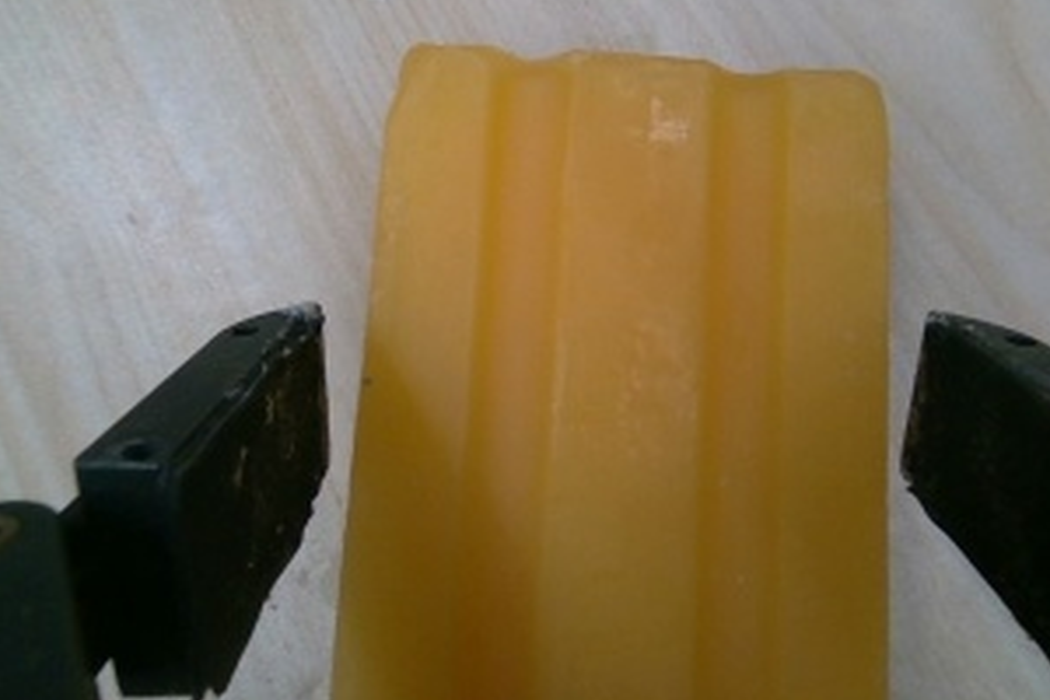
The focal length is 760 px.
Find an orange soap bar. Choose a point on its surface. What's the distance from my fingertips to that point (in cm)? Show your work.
Where the fingertips would meet: pixel (601, 334), depth ≈ 11.2 cm
Orange soap bar: pixel (617, 526), depth ≈ 9.9 cm
Forward = object depth − fingertip depth = 9.9 − 11.2 = -1.3 cm
Right of the fingertips ≈ 0.1 cm
Down from the fingertips ≈ 2.4 cm
Total distance = √(forward² + right² + down²) = √((-1.3)² + 0.1² + 2.4²) = 2.7 cm
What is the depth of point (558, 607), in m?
0.10
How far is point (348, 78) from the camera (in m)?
0.14
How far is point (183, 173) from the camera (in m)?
0.14
